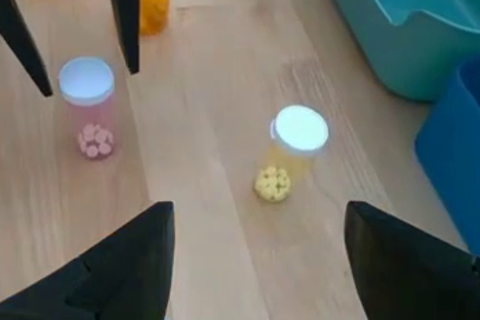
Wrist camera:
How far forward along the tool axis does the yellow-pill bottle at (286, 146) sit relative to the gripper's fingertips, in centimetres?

9.8 cm

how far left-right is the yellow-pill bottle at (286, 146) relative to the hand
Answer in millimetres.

Right: 22 mm

